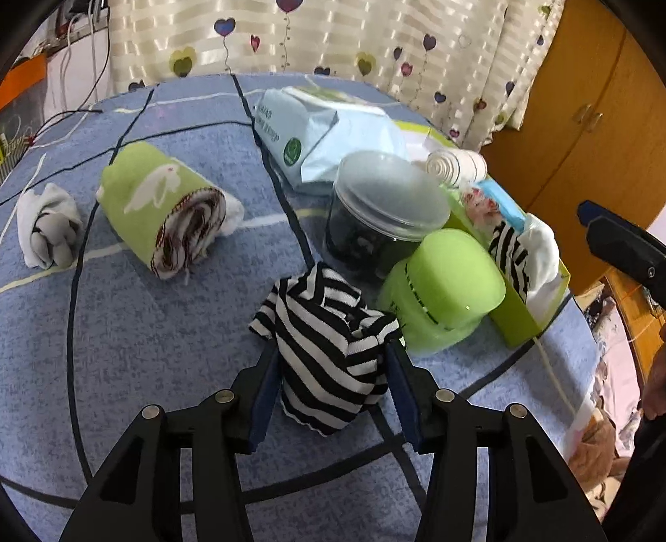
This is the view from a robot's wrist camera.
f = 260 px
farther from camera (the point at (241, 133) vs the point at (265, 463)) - The point at (241, 133)
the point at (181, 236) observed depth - 11.3 centimeters
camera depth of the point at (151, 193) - 10.3 centimeters
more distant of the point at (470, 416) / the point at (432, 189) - The point at (432, 189)
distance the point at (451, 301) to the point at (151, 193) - 15.1 centimeters
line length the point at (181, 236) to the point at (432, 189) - 14.7 centimeters
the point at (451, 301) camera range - 10.0 centimeters
